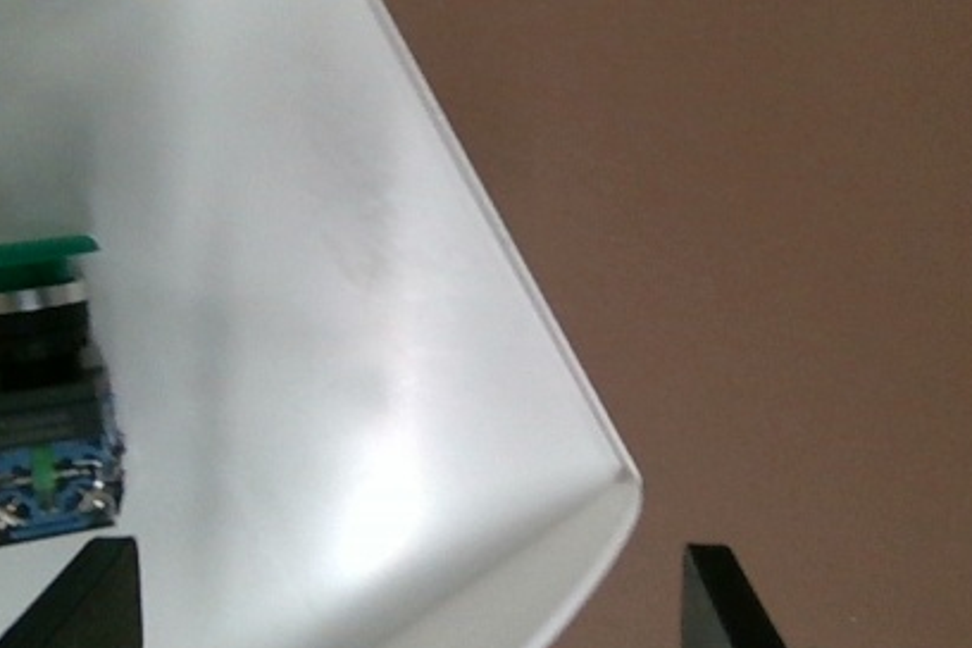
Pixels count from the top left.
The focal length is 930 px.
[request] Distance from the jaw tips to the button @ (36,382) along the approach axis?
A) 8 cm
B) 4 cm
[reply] A
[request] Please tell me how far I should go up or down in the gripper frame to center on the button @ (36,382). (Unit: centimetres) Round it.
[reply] 1 cm up
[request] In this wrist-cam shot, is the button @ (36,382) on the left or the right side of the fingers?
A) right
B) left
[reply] B
